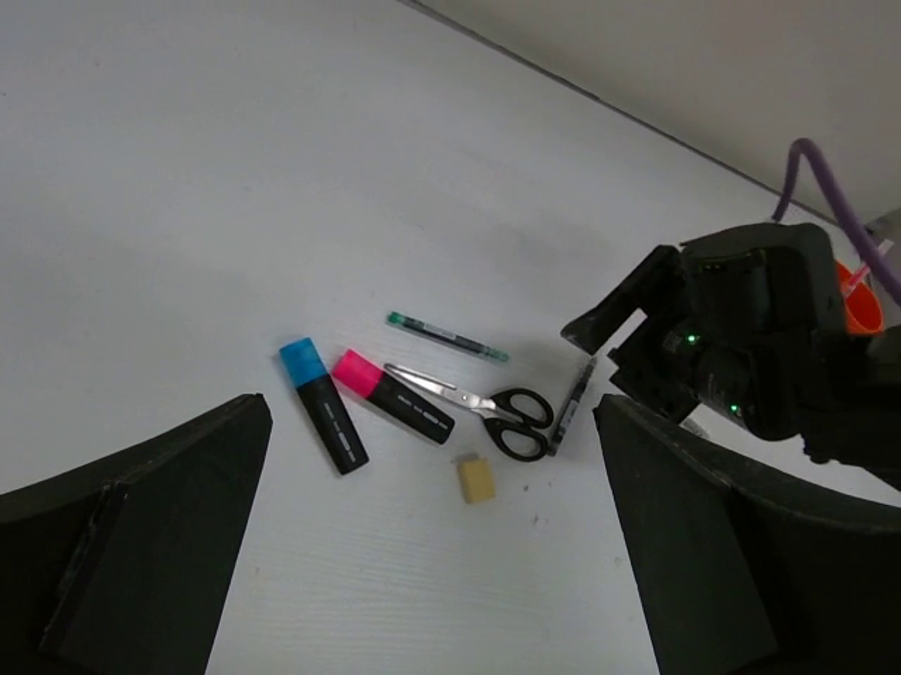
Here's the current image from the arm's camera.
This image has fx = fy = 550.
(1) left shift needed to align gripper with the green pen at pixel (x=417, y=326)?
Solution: yes
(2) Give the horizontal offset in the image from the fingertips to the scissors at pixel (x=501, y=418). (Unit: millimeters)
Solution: Roughly 47 mm to the right for the scissors at pixel (x=501, y=418).
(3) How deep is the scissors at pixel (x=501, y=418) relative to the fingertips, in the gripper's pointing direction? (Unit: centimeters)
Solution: Approx. 16.6 cm.
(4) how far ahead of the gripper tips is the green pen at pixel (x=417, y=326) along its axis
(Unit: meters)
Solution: About 0.223 m, forward only.
